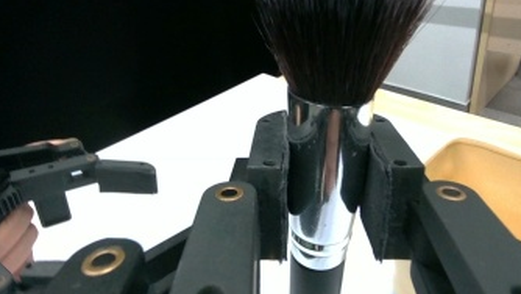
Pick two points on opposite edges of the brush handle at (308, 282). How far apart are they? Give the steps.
Physical size ≈ 1.9 cm
Endpoints: (290, 282), (341, 284)
Apparent size = sqrt((341 - 290)^2 + (284 - 282)^2) = 51 px
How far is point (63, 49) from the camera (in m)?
1.075
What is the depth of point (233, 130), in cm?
48.1
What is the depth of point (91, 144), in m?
1.231
